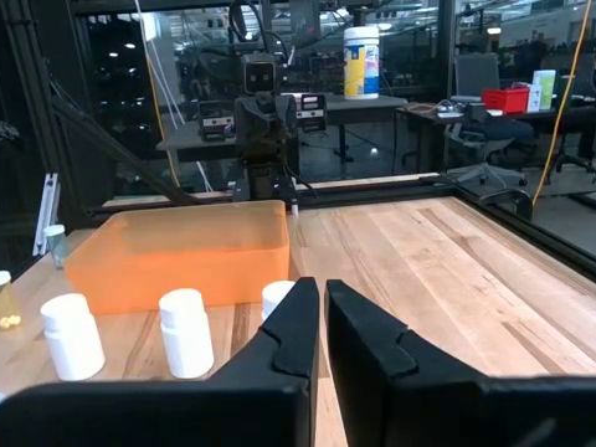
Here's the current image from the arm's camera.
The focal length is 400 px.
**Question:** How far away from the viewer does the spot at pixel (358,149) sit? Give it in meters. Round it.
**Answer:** Its depth is about 3.21 m.

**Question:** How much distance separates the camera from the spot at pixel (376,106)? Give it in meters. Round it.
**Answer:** Somewhere near 1.24 m.

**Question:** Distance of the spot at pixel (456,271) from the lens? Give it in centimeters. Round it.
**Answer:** Close to 51 cm.

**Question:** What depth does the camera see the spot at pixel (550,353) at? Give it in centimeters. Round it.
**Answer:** I'd estimate 36 cm.

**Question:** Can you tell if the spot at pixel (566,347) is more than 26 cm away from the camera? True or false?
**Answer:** True.

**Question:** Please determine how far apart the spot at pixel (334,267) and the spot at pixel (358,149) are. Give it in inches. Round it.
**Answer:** Just about 109 in.

